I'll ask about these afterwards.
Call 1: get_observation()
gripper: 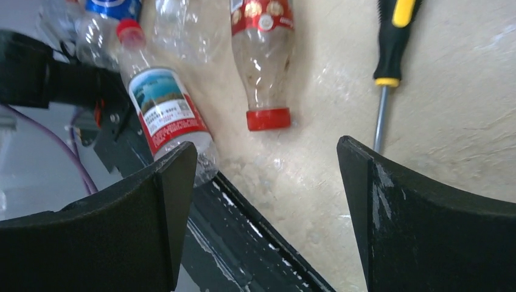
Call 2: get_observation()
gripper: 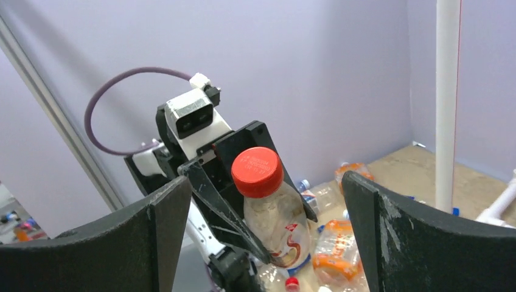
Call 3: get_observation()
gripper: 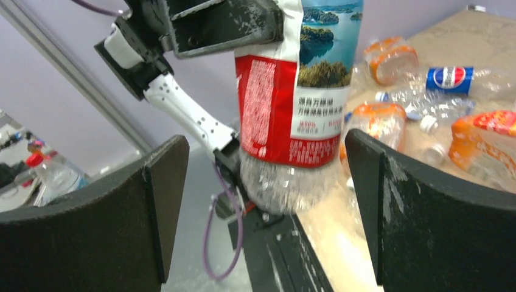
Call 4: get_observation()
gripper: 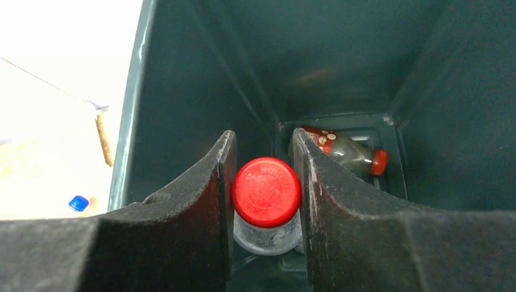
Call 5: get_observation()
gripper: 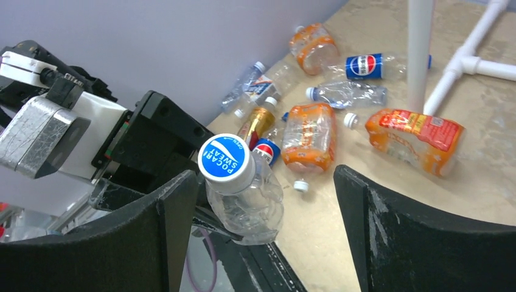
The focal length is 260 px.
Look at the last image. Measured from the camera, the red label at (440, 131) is 34 cm away.
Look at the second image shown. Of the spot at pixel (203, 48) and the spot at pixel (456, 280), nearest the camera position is the spot at pixel (456, 280).
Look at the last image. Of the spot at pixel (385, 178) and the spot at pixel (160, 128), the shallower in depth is the spot at pixel (160, 128).
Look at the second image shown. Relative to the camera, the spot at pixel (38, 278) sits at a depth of 5 cm.
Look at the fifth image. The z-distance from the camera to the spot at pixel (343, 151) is 51 cm.
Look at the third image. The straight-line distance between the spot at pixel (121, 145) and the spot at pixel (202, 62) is 31 cm.
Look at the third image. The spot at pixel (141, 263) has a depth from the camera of 10 cm.
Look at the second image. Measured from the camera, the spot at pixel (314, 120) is 85 cm away.
